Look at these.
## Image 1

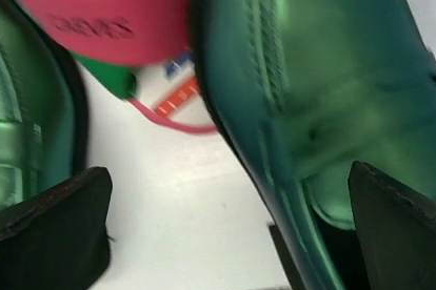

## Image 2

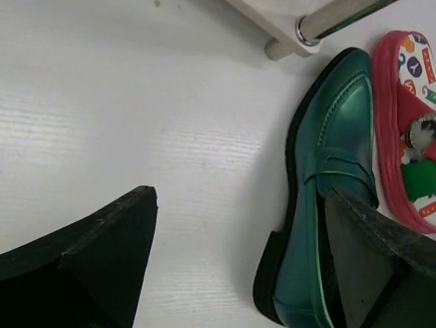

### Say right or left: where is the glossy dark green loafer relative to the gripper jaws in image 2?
right

